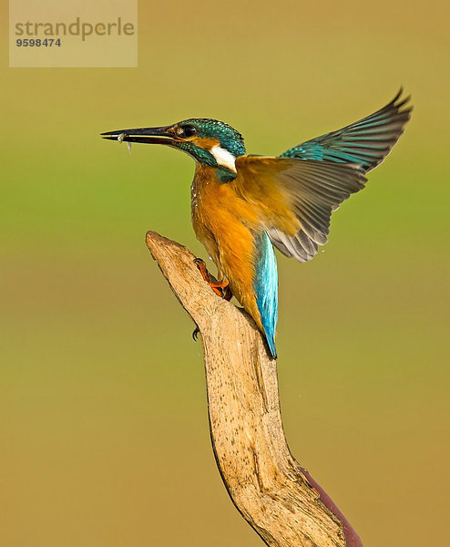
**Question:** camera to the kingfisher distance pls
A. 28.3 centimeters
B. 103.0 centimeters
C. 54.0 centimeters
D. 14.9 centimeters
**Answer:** C. 54.0 centimeters

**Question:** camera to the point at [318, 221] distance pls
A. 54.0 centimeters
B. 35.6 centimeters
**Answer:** A. 54.0 centimeters

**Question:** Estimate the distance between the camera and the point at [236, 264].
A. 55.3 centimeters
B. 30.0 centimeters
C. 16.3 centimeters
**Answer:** A. 55.3 centimeters

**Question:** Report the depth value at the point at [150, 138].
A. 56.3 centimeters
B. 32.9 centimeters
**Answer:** A. 56.3 centimeters

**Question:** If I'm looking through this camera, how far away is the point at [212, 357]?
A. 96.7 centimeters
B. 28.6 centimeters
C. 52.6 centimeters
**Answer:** C. 52.6 centimeters

